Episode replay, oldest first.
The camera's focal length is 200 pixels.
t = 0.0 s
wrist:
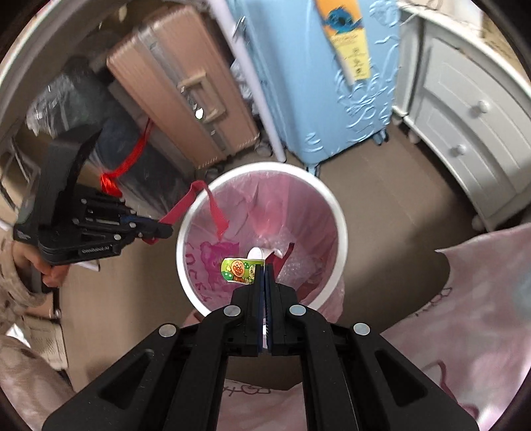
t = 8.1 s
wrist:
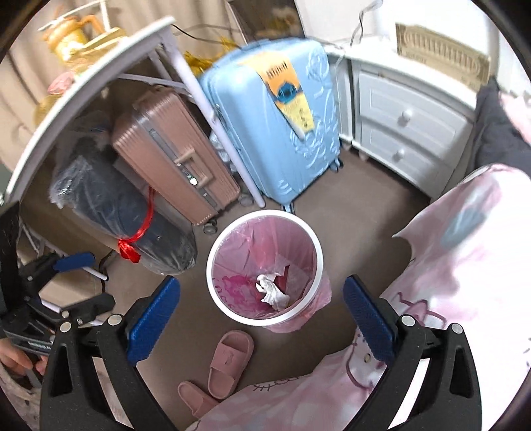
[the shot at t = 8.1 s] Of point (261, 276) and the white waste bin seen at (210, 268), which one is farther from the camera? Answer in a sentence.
The more distant is point (261, 276).
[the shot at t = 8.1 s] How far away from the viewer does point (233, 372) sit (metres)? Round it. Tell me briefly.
Depth: 0.51 meters.
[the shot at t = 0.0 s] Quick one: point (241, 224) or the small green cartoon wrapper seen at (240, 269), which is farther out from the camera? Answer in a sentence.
The more distant is point (241, 224).
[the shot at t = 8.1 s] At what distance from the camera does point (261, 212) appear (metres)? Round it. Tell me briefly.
Around 0.49 meters.
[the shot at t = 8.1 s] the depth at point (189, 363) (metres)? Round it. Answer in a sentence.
That's 0.60 meters.
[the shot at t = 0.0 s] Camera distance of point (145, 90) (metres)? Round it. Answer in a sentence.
I'd say 0.34 meters.
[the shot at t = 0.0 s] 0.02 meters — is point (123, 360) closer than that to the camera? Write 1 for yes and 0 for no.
0
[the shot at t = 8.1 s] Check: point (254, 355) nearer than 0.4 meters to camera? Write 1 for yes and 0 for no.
0
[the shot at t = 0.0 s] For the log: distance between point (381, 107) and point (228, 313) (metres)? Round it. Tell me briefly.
Best guess: 0.62 meters.
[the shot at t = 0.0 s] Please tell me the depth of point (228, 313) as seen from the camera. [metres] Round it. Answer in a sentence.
Point (228, 313) sits about 0.07 meters away.
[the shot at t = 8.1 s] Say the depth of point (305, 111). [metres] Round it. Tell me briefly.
Looks like 0.49 meters.
